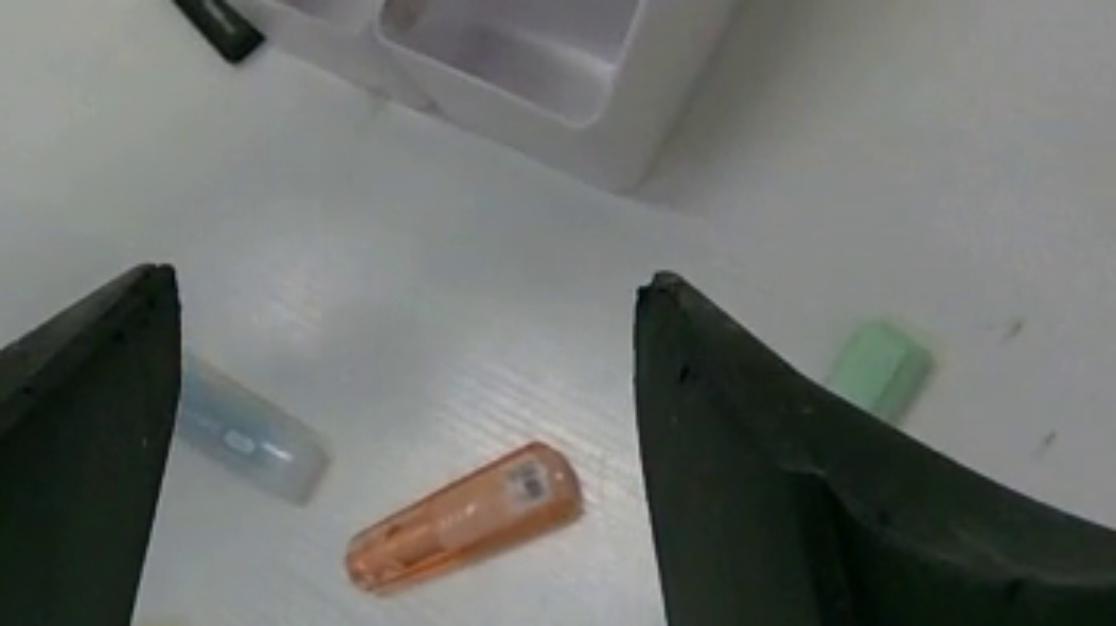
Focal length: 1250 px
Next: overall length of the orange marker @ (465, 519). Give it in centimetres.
It's 9.0 centimetres long.
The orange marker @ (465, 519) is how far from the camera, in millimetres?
Roughly 428 millimetres from the viewpoint.
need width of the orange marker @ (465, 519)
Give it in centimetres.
Approximately 2.6 centimetres.
